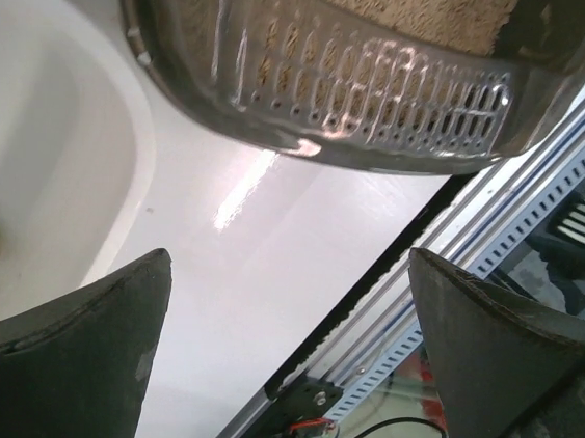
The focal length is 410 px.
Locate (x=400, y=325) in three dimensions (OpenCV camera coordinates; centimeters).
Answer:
(11.6, 11.4, 43.6)

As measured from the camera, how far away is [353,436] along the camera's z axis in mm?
536

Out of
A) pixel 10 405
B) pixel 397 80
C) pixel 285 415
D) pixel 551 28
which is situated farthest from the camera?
pixel 285 415

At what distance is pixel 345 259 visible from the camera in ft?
1.17

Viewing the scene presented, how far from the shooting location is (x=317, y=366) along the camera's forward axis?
0.43 m

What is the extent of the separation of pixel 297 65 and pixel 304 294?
229 millimetres

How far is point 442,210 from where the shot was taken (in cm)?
36.7

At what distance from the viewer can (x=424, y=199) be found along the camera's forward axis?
35.0 centimetres

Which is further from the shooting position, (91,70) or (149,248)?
(149,248)

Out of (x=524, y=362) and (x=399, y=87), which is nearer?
(x=524, y=362)

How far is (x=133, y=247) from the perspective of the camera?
0.28 meters

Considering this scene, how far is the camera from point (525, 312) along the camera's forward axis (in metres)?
0.09

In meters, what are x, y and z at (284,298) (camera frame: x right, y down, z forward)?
(-0.007, 0.069, 0.355)

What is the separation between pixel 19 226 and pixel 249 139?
0.15 m

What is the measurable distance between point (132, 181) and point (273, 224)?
152 millimetres

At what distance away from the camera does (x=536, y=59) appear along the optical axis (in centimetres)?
25.7

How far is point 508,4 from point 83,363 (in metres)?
0.32

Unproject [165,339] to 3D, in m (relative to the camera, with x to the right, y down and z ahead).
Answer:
(-0.104, 0.099, 0.333)

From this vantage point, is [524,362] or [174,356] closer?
[524,362]

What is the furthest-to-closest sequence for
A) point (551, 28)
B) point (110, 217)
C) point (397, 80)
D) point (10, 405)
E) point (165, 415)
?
point (165, 415) → point (551, 28) → point (397, 80) → point (110, 217) → point (10, 405)

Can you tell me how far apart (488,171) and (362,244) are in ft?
0.44

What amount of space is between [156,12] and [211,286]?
8.47 inches

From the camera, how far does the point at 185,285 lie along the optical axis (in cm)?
31.1
